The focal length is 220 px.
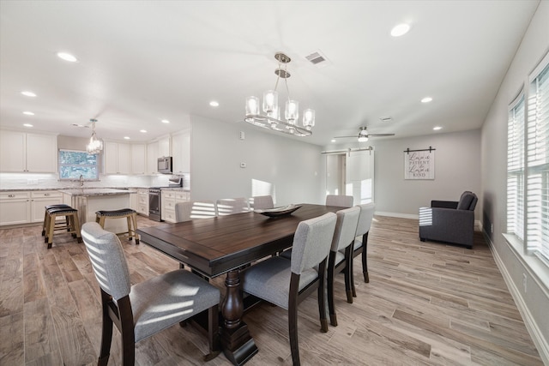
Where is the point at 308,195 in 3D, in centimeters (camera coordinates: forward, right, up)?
(722, 113, -43)

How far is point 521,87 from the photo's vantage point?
1956 millimetres

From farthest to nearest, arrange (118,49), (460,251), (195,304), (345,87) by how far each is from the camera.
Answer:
(460,251) → (345,87) → (118,49) → (195,304)

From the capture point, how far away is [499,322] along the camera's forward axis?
1.78 meters

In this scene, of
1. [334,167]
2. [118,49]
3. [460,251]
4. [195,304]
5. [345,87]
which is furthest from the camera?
[334,167]

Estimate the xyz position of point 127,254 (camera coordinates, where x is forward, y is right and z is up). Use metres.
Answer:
(3.28, -2.22, -1.07)

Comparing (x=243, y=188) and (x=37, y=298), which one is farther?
(x=243, y=188)

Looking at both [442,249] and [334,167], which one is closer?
[442,249]

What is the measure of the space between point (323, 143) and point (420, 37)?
545 centimetres

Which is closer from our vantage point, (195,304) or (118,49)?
(195,304)

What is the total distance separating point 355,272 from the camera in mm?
2727

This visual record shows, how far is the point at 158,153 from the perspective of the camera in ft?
21.2

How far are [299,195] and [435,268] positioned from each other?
14.1 ft

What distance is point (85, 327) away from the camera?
66.8 inches

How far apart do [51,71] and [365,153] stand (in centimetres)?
690

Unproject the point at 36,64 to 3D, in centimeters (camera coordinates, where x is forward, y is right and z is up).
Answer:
(230, -252, 126)

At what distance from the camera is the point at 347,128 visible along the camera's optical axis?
5.13 metres

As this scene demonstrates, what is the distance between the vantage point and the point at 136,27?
5.76ft

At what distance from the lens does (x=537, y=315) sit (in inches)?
61.3

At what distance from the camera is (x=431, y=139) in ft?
19.3

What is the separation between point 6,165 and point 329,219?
7.50m

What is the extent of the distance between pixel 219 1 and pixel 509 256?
143 inches

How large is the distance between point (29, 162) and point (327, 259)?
742 centimetres
